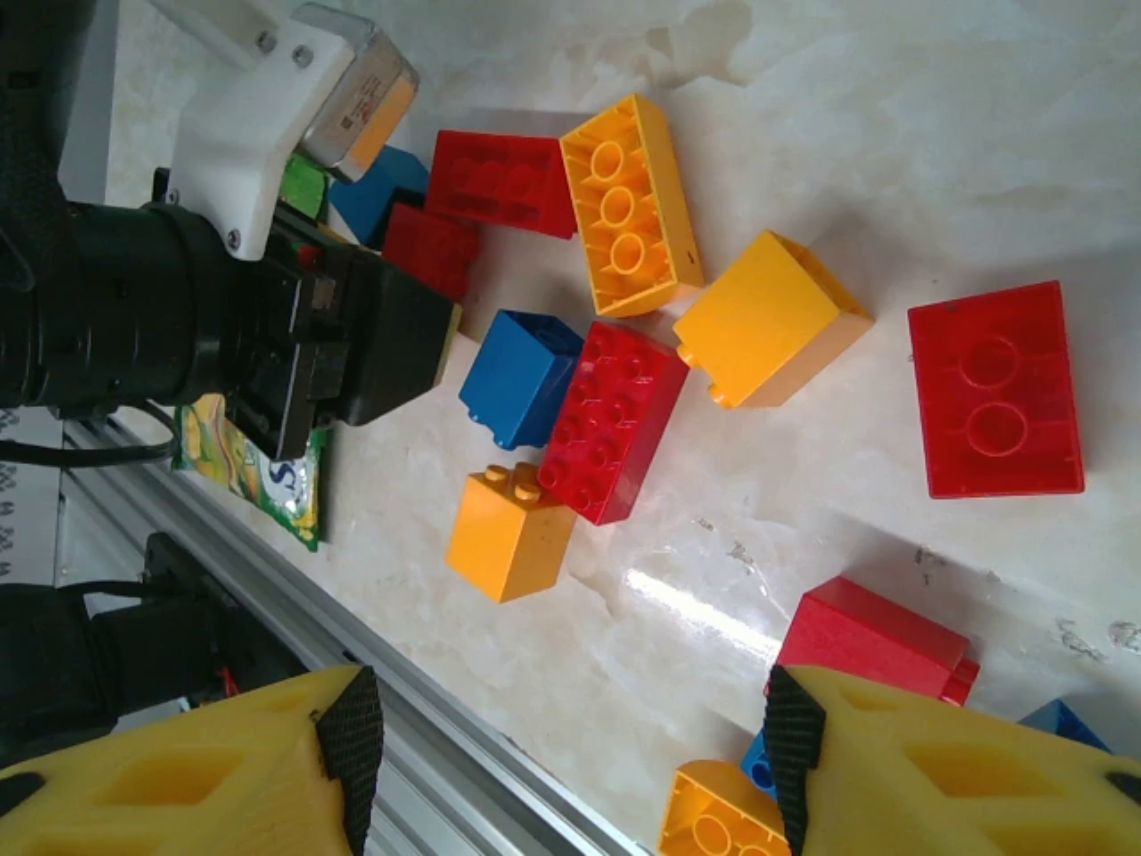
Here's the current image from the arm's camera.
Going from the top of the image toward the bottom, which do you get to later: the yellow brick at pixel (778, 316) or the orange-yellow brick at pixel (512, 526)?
The orange-yellow brick.
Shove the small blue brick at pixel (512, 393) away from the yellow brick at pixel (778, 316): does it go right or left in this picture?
Left.
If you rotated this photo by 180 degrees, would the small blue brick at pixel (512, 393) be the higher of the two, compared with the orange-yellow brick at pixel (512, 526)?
No.
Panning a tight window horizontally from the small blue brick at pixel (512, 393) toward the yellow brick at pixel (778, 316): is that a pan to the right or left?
Right.
